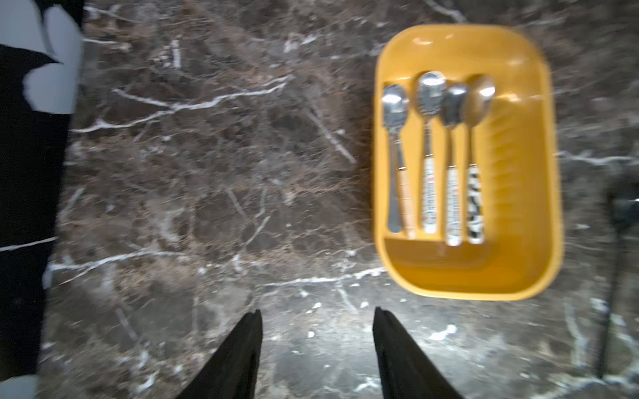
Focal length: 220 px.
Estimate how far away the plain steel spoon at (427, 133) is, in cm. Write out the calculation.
Real span ~ 16.9 cm
Edges: (421, 227), (432, 71)
Span in the image = sqrt((432 - 421)**2 + (227 - 71)**2) = 156 px
Depth = focal length * real span / span in the image = 220 * 16.9 / 156 = 23.8 cm
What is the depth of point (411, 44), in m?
0.235
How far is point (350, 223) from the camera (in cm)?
27.0
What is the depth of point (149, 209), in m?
0.276
